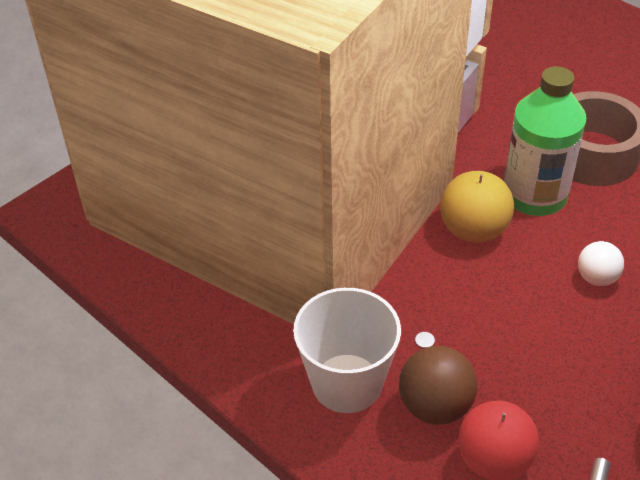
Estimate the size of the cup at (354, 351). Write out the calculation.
True size: about 10.3 cm
Edge pixels: (332, 289), (372, 402)
Size in pixels = sqrt((372 - 332)^2 + (402 - 289)^2) = 120 px
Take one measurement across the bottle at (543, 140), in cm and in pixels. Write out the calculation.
True size: about 6.8 cm
Edge pixels: (511, 133), (579, 148)
Size in pixels = sqrt((579 - 511)^2 + (148 - 133)^2) = 70 px
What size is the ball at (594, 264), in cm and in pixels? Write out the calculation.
True size: about 4.1 cm
Edge pixels: (578, 264), (623, 264)
Size in pixels = 623 - 578 = 45 px
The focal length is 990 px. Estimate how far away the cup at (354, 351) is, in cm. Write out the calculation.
Depth = focal length * true size / size in pixels = 990 * 10.3 / 120 = 85.0 cm
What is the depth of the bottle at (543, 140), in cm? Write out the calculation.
Depth = focal length * true size / size in pixels = 990 * 6.8 / 70 = 96.2 cm
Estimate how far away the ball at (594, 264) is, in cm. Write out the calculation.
Depth = focal length * true size / size in pixels = 990 * 4.1 / 45 = 90.2 cm
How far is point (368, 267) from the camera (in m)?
0.923
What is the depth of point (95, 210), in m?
1.001
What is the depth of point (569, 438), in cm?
84.3
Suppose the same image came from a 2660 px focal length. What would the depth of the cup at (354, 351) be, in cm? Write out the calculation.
Depth = focal length * true size / size in pixels = 2660 * 10.3 / 120 = 228.3 cm
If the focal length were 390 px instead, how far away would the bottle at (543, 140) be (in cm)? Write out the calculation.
Depth = focal length * true size / size in pixels = 390 * 6.8 / 70 = 37.9 cm
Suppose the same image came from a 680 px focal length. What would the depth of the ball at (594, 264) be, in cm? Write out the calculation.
Depth = focal length * true size / size in pixels = 680 * 4.1 / 45 = 62.0 cm
